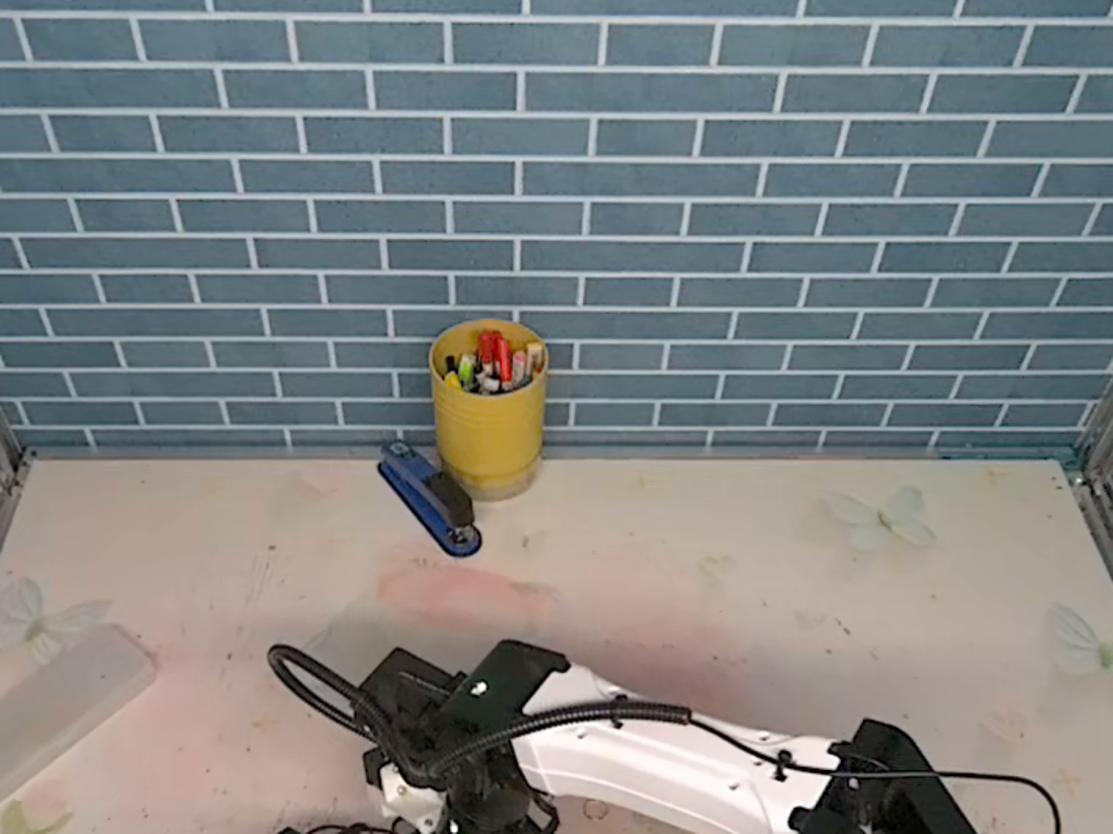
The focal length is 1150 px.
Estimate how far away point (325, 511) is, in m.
1.192
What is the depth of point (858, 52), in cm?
93.4
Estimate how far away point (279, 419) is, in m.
1.243
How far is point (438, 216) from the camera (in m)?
1.056
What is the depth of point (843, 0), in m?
0.903
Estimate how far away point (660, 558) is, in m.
1.155
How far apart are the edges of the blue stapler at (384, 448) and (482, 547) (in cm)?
15.0
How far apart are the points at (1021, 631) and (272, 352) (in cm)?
78.4
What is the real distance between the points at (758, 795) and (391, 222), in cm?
69.0
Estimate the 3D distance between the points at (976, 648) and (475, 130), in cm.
65.7
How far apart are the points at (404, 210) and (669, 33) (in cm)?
27.8
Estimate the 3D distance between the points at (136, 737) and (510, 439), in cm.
45.1
